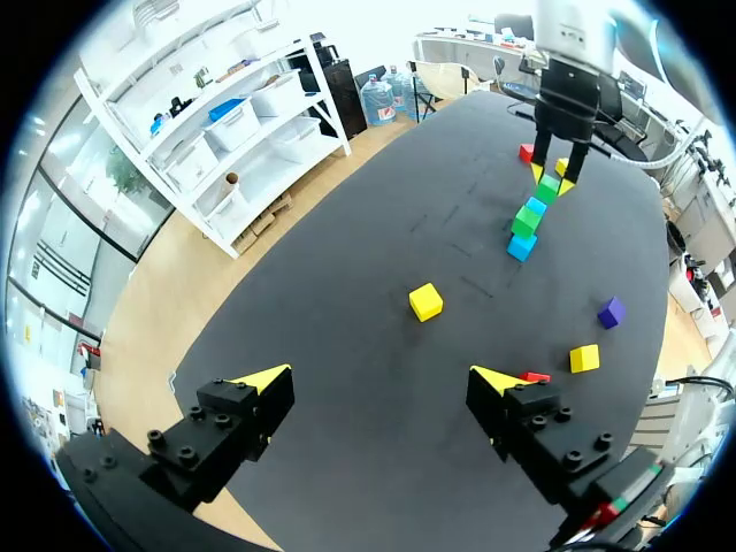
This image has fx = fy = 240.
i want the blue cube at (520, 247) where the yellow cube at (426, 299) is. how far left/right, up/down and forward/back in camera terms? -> 0.136 metres to the left, 0.066 metres down, 0.008 metres back
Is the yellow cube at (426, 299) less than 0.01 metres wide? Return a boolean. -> False
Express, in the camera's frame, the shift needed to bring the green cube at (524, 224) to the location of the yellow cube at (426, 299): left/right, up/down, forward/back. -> 0.132 metres to the left, 0.093 metres down, 0.014 metres forward
